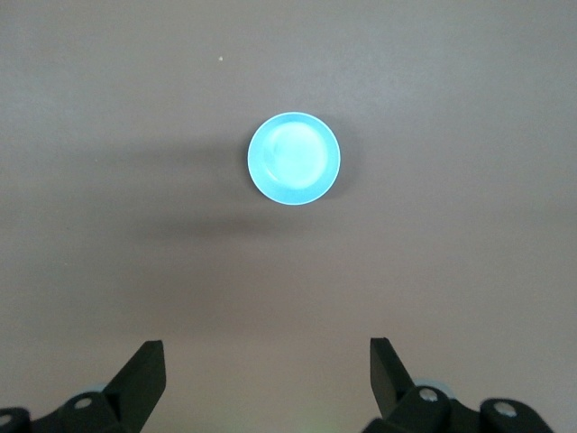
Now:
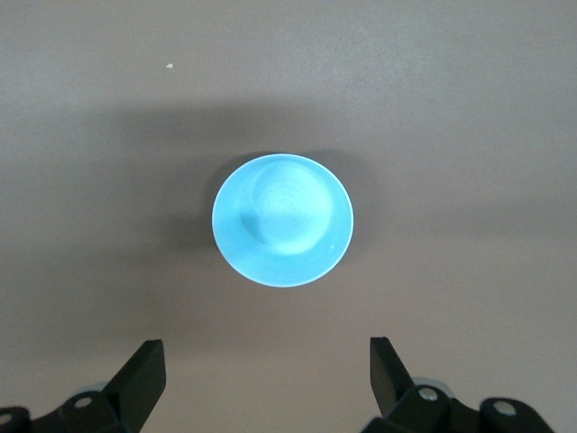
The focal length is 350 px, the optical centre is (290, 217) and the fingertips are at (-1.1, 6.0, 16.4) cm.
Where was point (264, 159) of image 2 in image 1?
[282, 117]
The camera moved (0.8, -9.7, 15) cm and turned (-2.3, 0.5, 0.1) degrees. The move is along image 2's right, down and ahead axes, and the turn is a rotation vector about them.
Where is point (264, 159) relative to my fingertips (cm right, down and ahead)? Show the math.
Match in image 1: (282, 117)
Lens distortion: small
Corrected for the turn = (282, 117) rotated by (2.3, -0.5, -0.1) degrees = (279, 102)
Disparity in y = 102 - 159 = -57 px
Pixels from centre = 102 - 217 = -115 px
Depth = (focal length * move down - pixels from centre * move ahead) / disparity = (350 * (-9.7) - (-115) * 15) / (-57) = (-3395 - (-1725)) / (-57) = -1670 / (-57) = 29.3 cm
Right of the camera = (x - centre x) * depth / focal length = (264 - 290) * 29.3 / 350 = -2.2 cm
Down from the camera = (y - centre y) * depth / focal length = (159 - 217) * 29.3 / 350 = -4.9 cm
From the fingertips = (right, down, depth) - fingertips = (-2.2, -4.9, 29.3) - (-1.1, 6.0, 16.4) = (-1.1, -10.9, 12.9) cm
Between the fingers? no
